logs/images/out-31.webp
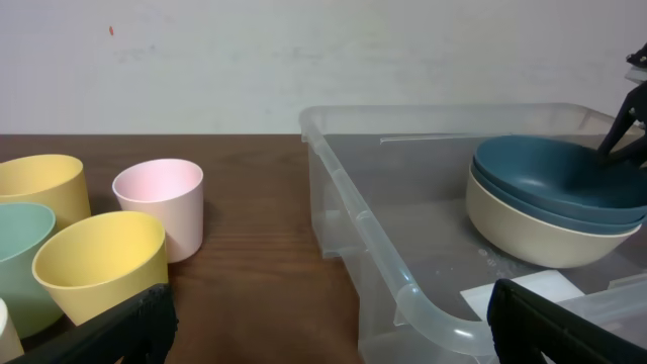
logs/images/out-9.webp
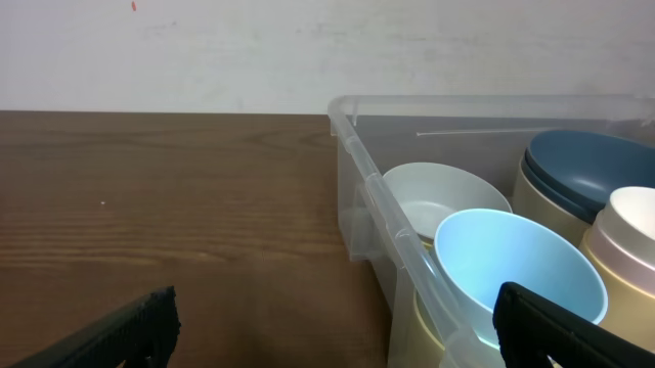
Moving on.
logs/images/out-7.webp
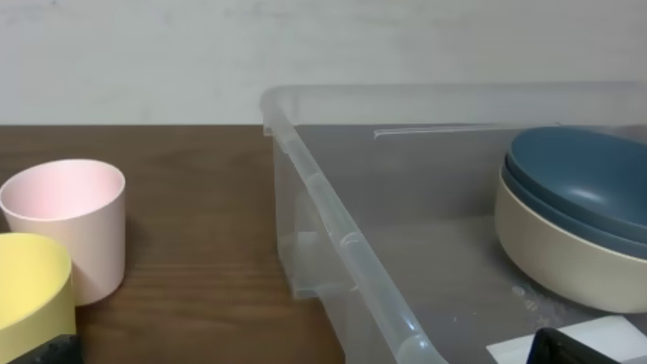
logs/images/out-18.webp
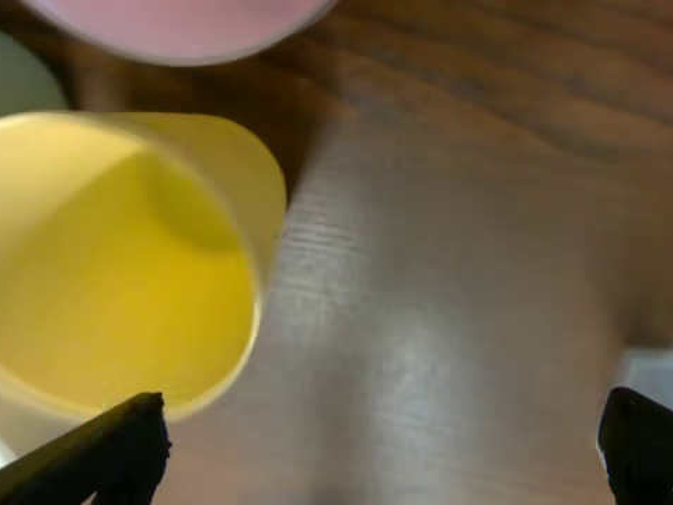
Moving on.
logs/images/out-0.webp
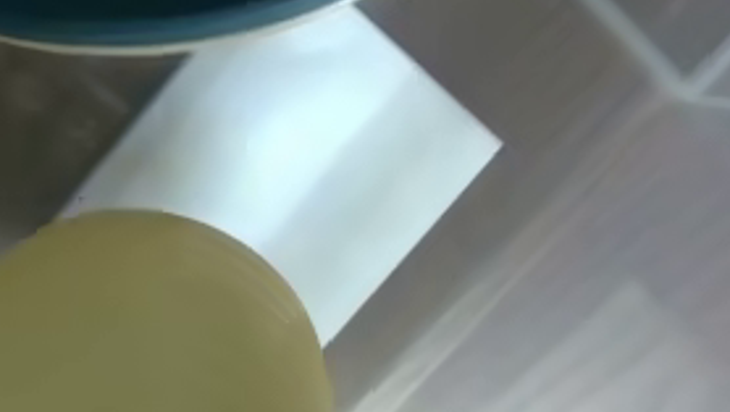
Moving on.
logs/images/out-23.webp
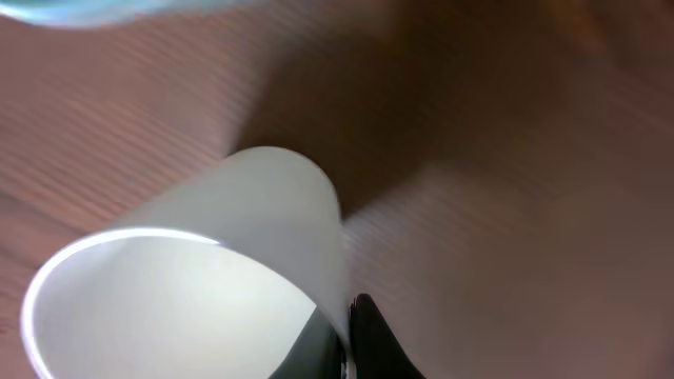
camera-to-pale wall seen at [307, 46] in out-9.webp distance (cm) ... 54.7
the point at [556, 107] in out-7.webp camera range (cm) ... 41.5
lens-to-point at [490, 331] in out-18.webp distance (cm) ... 19.6
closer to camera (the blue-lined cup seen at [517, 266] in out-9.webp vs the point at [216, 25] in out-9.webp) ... blue-lined cup seen at [517, 266] in out-9.webp
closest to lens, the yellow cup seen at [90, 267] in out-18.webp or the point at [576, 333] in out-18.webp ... yellow cup seen at [90, 267] in out-18.webp
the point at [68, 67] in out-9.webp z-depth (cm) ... 53.6
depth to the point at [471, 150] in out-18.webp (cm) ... 16.8
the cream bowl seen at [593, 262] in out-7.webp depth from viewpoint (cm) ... 31.9
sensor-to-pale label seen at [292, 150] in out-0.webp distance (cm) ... 21.3
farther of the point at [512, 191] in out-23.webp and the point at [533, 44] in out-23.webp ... point at [512, 191] in out-23.webp
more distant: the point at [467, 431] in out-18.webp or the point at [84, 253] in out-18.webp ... point at [467, 431] in out-18.webp
